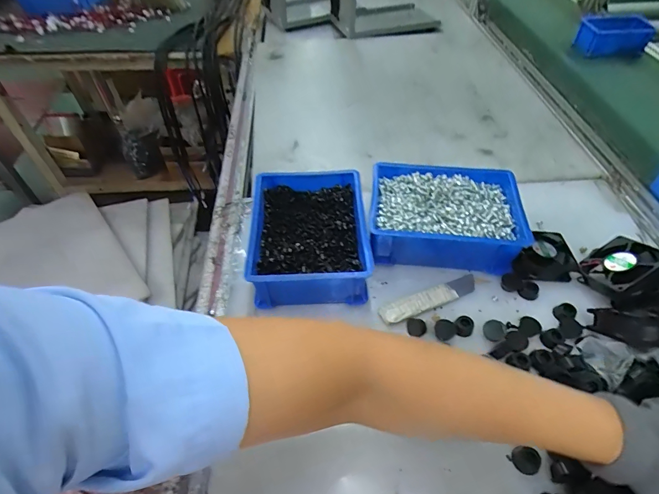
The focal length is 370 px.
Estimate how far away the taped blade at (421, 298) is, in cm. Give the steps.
Edge pixels: (381, 318), (475, 282)
Physical span ≈ 12.5 cm
Span in the image = sqrt((475 - 381)^2 + (318 - 282)^2) = 101 px
Depth = focal length * physical span / span in the image = 370 * 12.5 / 101 = 45.8 cm
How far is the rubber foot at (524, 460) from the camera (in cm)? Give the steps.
Edge pixels: (507, 458), (541, 458)
Physical span ≈ 3.1 cm
Span in the image = 541 - 507 = 34 px
Depth = focal length * physical span / span in the image = 370 * 3.1 / 34 = 33.7 cm
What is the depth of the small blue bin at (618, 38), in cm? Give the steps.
Edge pixels: (575, 36), (654, 36)
Physical span ≈ 19.0 cm
Span in the image = 654 - 575 = 79 px
Depth = focal length * physical span / span in the image = 370 * 19.0 / 79 = 89.0 cm
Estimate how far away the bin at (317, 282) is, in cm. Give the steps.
Edge pixels: (309, 172), (309, 304)
Physical span ≈ 17.6 cm
Span in the image = 304 - 172 = 132 px
Depth = focal length * physical span / span in the image = 370 * 17.6 / 132 = 49.3 cm
